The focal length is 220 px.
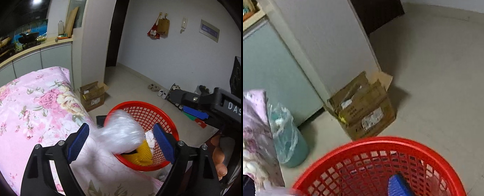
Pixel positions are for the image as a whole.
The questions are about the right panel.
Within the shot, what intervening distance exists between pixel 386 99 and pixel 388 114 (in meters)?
0.091

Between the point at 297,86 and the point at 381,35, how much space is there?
1.075 metres

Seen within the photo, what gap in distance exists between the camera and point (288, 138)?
3.511ft

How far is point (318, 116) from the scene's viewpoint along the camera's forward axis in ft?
4.708

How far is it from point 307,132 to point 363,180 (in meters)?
1.125

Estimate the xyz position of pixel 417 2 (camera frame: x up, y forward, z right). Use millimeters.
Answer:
(983, 2091, 586)

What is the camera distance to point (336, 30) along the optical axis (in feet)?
3.256

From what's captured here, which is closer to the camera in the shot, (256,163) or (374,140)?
(374,140)

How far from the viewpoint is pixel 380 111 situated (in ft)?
3.619

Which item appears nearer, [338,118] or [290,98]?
[338,118]

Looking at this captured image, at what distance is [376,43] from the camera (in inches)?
76.30

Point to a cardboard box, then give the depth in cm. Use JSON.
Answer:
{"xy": [366, 108], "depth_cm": 105.1}

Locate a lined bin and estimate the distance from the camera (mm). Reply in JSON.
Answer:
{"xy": [288, 138], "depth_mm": 1067}

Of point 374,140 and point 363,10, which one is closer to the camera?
point 374,140

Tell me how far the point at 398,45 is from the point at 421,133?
0.928 meters

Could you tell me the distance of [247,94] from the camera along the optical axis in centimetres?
53.5

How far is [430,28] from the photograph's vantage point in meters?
1.817

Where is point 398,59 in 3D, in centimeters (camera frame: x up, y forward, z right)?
(28.8, 162.6, 26.5)

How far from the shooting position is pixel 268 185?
27.4 centimetres

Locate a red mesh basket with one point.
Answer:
(381, 143)
